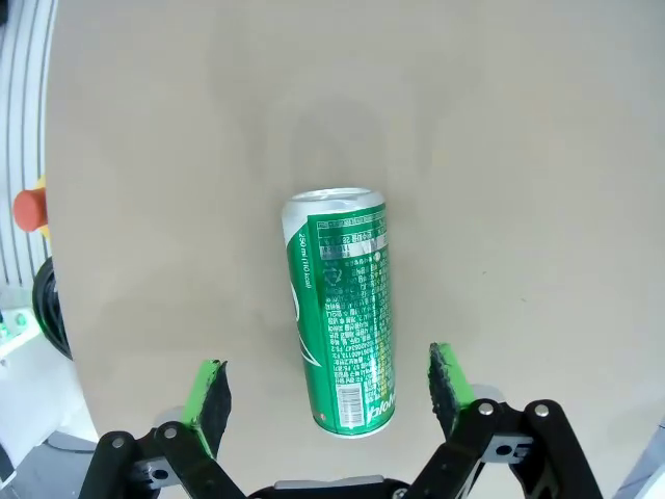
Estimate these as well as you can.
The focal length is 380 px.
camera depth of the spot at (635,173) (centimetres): 20.2
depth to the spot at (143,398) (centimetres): 25.6
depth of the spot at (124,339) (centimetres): 24.1
